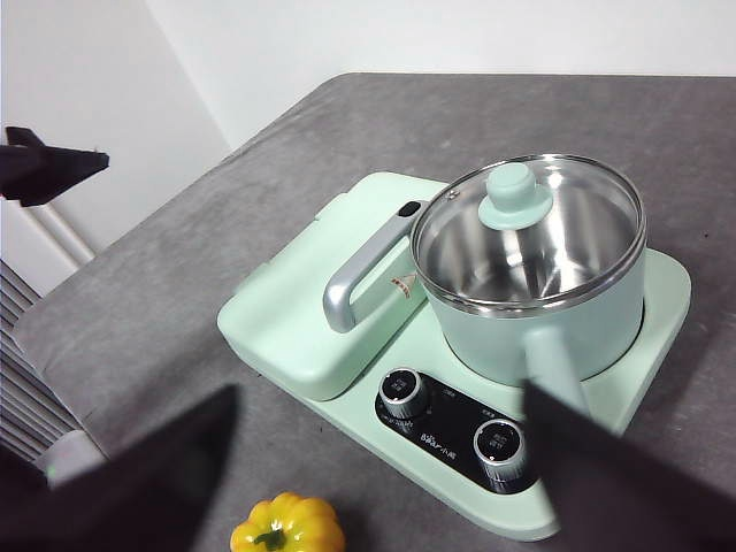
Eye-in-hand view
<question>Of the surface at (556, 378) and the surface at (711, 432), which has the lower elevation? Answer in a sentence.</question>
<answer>The surface at (711, 432) is lower.</answer>
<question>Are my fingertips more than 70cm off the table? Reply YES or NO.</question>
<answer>NO.</answer>
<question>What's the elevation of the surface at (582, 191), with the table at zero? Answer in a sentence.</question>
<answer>Its height is 14.4cm.</answer>
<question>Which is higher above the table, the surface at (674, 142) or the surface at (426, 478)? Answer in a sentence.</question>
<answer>It's the surface at (426, 478).</answer>
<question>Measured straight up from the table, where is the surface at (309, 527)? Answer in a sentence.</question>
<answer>It's 4.8cm up.</answer>
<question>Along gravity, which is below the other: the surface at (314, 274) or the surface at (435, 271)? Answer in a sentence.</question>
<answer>The surface at (314, 274) is lower.</answer>
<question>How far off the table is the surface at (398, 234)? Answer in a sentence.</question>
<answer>Its height is 12.2cm.</answer>
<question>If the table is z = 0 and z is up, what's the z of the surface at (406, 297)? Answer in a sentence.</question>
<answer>Its height is 7.4cm.</answer>
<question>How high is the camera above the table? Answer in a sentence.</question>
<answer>The camera is at 38.4cm.</answer>
